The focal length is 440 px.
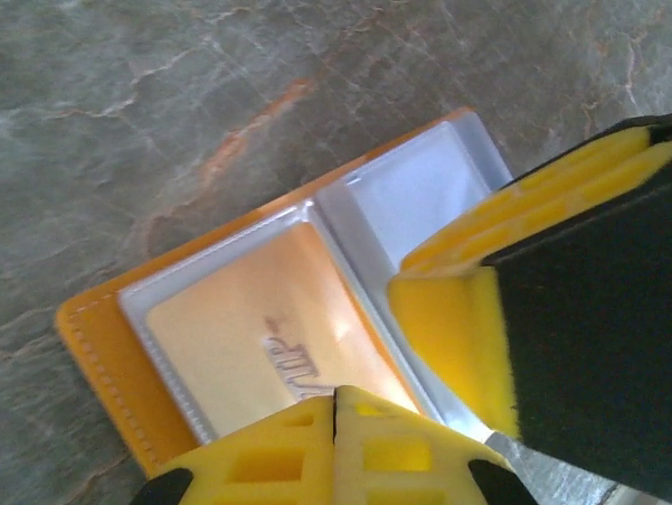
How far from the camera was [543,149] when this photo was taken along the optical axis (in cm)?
20.0

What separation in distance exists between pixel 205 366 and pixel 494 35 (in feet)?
0.622

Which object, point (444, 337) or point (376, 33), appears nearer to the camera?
point (444, 337)

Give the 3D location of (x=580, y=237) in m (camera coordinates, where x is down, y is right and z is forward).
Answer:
(-0.002, 0.035, 0.063)

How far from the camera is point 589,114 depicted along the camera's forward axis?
22.2 cm

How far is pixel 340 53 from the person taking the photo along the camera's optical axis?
159mm

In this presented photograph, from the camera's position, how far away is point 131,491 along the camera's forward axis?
0.105m

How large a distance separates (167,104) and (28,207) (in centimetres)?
4.6

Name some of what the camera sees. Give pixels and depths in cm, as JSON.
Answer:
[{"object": "gold-yellow credit card", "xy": [236, 321], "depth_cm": 12.0}]

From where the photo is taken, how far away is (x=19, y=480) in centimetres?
9.6

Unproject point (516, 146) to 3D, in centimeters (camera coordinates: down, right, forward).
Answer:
(-4.7, 7.9, 19.2)

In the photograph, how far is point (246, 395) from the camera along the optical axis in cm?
11.6

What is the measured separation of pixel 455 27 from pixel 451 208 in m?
0.086

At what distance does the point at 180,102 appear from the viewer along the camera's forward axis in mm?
129

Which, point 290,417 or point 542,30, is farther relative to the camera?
point 542,30

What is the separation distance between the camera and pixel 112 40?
0.406 feet

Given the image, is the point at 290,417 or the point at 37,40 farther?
the point at 37,40

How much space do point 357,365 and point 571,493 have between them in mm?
106
